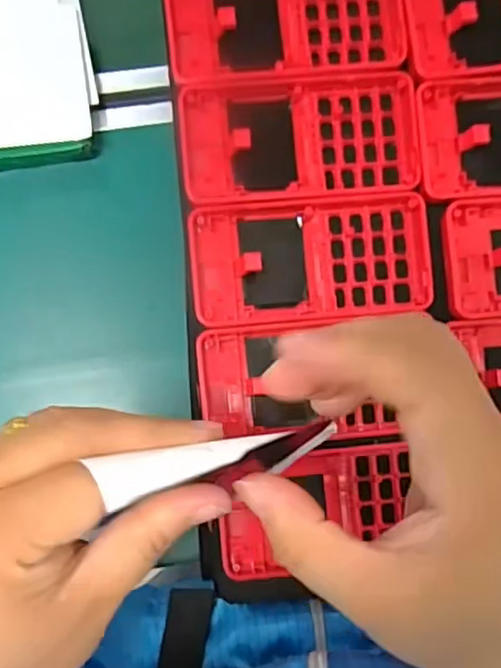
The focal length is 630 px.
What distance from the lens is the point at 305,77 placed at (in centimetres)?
35.5

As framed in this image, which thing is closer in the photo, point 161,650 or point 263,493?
point 263,493

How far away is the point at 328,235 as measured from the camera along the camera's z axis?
0.346 metres

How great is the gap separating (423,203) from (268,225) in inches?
3.18

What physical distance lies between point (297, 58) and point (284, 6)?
0.030 meters

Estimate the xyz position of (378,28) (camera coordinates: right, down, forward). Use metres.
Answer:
(0.069, -0.165, 0.370)

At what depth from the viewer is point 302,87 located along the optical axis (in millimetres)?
354

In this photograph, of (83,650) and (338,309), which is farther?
(338,309)

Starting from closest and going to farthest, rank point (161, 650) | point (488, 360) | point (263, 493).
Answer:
point (263, 493), point (161, 650), point (488, 360)

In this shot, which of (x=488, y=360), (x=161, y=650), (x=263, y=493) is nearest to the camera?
(x=263, y=493)

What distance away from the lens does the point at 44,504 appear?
0.170 metres

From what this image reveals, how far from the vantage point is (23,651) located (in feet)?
0.567

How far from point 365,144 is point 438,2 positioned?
87 mm

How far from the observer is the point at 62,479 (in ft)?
0.571

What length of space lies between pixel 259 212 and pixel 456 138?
4.45 inches

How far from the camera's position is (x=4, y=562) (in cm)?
15.8

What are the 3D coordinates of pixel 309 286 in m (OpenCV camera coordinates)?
(0.031, -0.024, 0.340)

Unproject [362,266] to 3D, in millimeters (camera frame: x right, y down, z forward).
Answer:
(59, -35, 345)

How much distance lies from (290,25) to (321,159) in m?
0.074

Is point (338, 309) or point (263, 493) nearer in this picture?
point (263, 493)

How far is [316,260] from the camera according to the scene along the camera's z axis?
344 millimetres

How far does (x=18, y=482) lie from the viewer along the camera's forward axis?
0.562ft

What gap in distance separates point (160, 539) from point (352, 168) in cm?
24.1
